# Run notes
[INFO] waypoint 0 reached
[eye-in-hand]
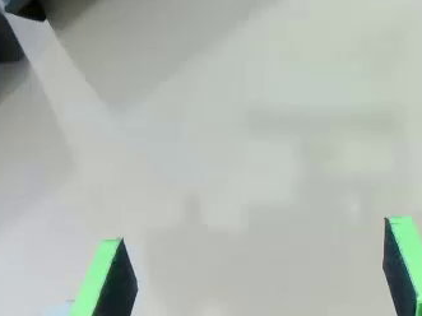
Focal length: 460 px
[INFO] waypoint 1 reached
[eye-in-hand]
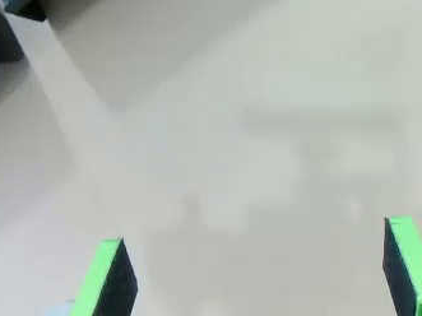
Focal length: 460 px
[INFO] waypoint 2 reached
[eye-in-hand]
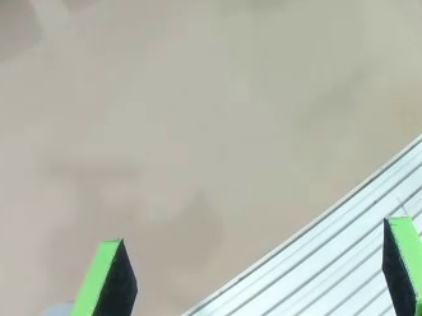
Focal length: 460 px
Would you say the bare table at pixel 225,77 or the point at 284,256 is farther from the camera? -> point at 284,256
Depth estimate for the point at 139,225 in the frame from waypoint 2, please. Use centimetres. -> 44
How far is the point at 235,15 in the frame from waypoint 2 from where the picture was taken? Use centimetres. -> 47
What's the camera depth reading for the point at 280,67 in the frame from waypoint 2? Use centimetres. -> 48
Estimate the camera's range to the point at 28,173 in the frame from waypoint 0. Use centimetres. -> 28
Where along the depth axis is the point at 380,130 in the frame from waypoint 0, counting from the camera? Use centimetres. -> 23
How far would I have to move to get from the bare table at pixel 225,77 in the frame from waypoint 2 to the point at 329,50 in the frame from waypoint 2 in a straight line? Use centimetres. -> 13
